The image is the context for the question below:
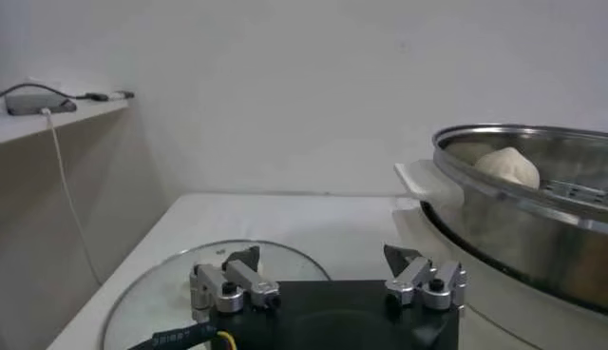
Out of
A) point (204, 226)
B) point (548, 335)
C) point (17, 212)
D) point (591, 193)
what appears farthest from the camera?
point (17, 212)

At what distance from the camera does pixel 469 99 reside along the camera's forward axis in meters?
0.648

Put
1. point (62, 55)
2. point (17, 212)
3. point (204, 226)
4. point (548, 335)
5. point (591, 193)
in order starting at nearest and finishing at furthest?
point (548, 335) < point (591, 193) < point (204, 226) < point (62, 55) < point (17, 212)

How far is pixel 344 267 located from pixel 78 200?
66.7 cm

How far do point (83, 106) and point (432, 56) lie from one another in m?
0.651

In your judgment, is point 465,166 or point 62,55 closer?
point 465,166

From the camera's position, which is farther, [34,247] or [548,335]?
[34,247]

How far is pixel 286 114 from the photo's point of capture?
66.5 cm

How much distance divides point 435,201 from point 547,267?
9.2 centimetres

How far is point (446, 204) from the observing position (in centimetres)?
27.8

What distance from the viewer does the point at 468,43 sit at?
60.8 centimetres

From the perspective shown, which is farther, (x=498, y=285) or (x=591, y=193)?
(x=591, y=193)

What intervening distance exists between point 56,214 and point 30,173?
0.110 meters

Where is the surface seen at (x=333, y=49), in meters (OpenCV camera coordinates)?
(0.053, -0.253, 0.617)

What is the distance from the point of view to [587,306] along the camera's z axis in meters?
0.211

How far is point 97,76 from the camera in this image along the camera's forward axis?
64.3 centimetres

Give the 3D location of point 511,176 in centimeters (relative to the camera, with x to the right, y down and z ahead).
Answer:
(24.8, -0.2, 37.6)

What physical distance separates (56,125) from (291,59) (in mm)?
412

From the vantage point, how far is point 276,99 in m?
0.654

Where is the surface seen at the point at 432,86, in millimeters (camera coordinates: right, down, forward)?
(259, -189, 639)

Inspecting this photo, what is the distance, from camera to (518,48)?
0.611 metres

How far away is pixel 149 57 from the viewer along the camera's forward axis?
2.059ft

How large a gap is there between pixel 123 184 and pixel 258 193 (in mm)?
321
